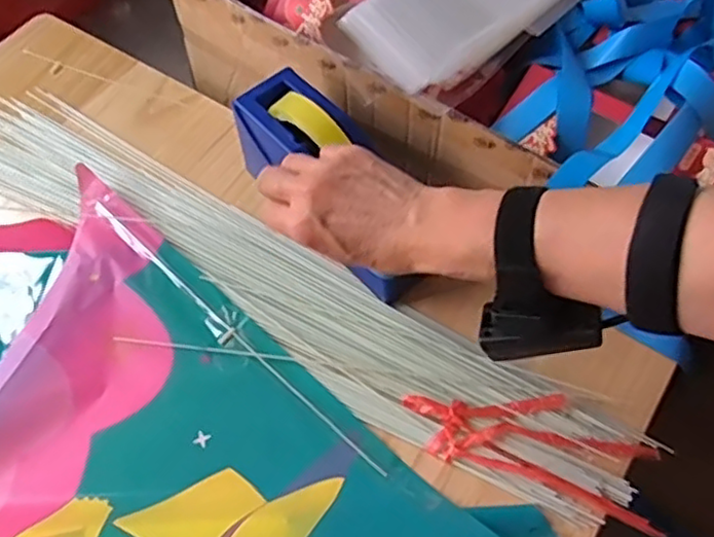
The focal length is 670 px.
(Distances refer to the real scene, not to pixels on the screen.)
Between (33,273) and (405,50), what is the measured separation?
1.230 feet

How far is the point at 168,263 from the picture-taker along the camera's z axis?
59.6 cm

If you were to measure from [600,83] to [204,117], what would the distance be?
0.387 meters

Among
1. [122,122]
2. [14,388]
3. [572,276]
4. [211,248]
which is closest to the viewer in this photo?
[572,276]

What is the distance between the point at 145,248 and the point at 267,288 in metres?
0.116

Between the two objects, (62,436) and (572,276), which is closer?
(572,276)

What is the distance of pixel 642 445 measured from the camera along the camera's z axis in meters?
0.497

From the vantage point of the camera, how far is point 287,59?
2.101 ft

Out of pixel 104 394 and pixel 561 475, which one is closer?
pixel 561 475

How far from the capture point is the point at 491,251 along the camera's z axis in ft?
1.197

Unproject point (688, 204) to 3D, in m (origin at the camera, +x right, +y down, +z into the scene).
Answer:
(0.154, -0.030, 0.307)

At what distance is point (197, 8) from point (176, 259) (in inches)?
10.39

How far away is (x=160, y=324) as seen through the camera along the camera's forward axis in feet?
1.883

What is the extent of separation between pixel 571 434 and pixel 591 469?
0.092ft

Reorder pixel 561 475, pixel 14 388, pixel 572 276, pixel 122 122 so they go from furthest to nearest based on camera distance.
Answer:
1. pixel 122 122
2. pixel 14 388
3. pixel 561 475
4. pixel 572 276

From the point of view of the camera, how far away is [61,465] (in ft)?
1.710

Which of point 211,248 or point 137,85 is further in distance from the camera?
point 137,85

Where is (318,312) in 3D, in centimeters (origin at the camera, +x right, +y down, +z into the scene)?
(-3.1, 3.7, 57.3)

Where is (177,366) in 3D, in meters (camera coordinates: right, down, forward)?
(-0.146, 0.080, 0.558)

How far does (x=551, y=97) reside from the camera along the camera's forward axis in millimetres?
563

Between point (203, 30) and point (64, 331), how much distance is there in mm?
335

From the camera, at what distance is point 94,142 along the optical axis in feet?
2.235

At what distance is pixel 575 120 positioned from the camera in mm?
557
